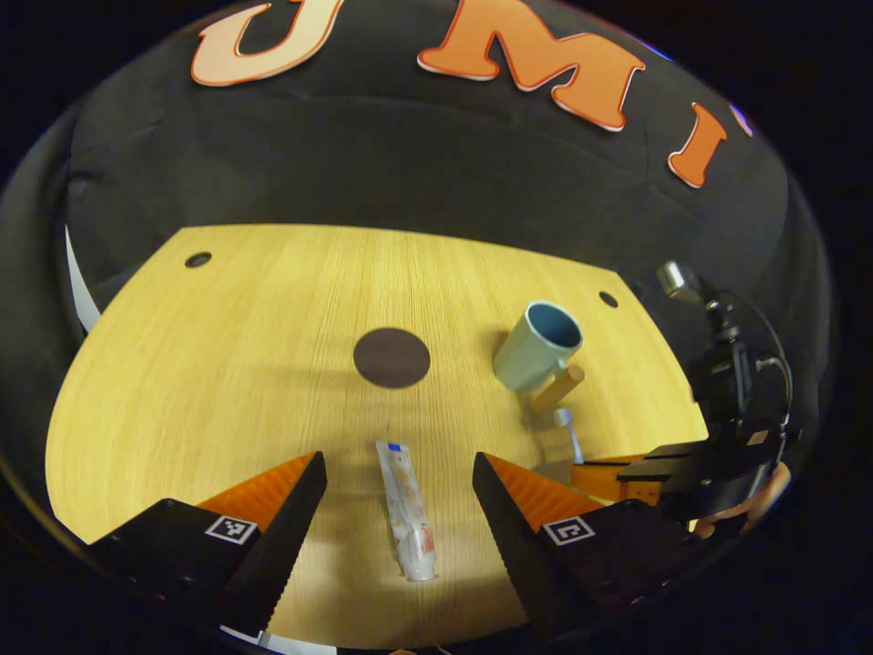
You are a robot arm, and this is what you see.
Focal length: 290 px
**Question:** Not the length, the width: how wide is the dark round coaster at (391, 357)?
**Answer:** 8.9 centimeters, roughly.

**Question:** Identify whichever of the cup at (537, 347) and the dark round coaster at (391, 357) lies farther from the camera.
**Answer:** The dark round coaster, it's more distant.

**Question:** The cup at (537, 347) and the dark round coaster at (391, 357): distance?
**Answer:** Looks like 16.1 centimeters.

